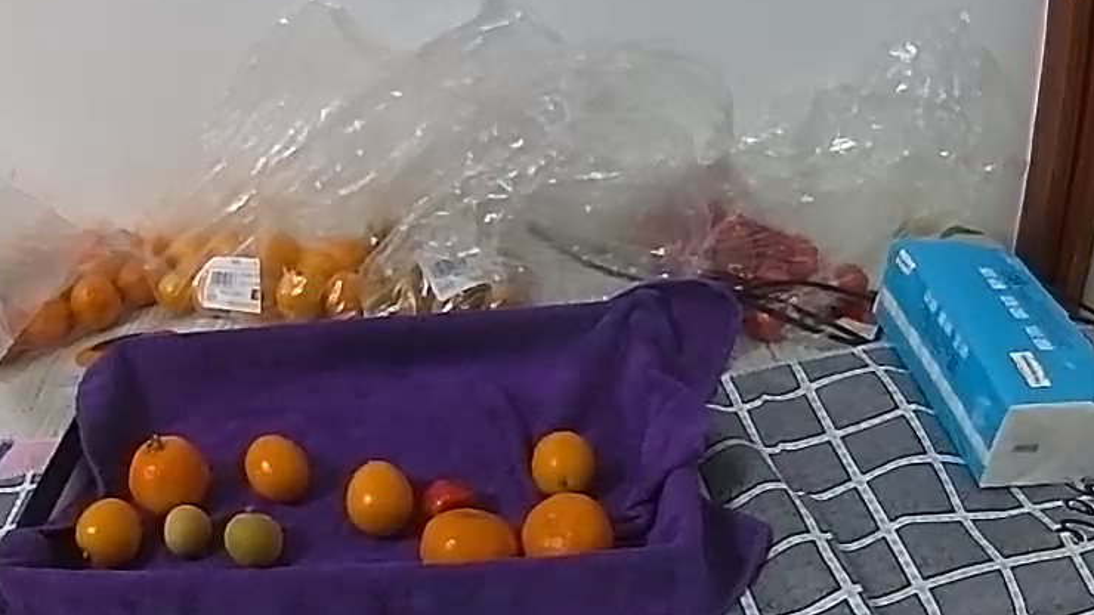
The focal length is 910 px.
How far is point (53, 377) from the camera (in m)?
0.540
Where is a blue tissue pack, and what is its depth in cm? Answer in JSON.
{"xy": [1026, 401], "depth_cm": 40.5}
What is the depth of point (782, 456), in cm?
46.9
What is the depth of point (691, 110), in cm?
54.1
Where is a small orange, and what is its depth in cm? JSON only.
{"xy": [467, 535], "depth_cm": 38.0}
